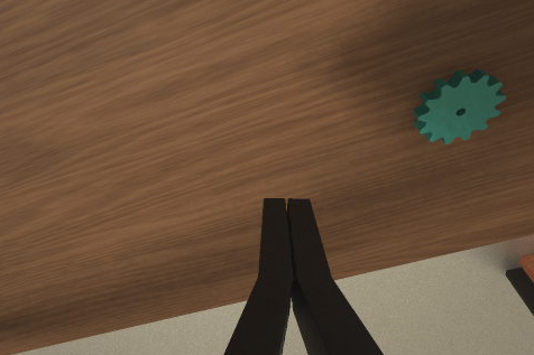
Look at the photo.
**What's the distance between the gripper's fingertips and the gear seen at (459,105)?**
159 millimetres.

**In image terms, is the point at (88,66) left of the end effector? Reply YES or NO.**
YES.

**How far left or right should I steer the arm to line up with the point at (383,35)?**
Right 59 millimetres.

